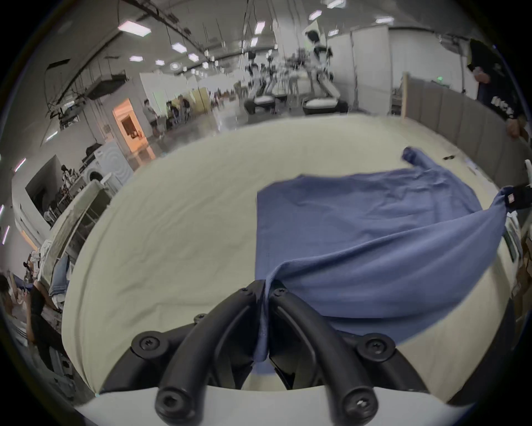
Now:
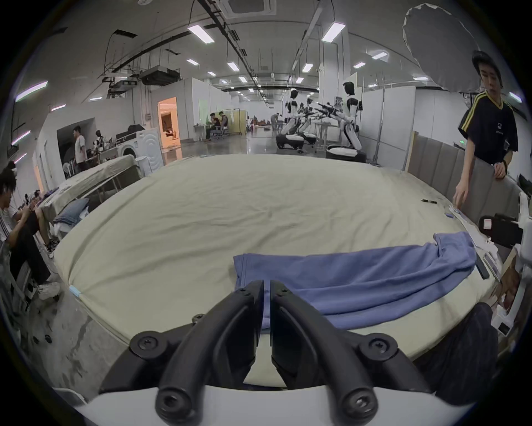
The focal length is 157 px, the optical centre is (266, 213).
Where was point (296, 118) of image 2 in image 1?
[260, 79]
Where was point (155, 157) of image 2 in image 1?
[122, 169]
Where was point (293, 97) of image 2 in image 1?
[251, 59]
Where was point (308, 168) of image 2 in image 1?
[295, 138]
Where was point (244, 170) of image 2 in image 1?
[208, 166]
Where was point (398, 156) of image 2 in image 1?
[382, 98]
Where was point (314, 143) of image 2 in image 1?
[286, 100]
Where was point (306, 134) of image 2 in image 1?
[275, 94]
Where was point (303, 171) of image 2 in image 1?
[290, 145]
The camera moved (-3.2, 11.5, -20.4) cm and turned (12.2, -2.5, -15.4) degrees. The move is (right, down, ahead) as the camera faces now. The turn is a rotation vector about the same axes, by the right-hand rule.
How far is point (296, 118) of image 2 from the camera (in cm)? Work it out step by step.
In image 1: (260, 79)
Lens distortion: too large to triangulate
Depth by eye ≈ 337.2 cm
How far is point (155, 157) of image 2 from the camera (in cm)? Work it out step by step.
In image 1: (122, 169)
Lens distortion: too large to triangulate
Depth by eye ≈ 218.2 cm
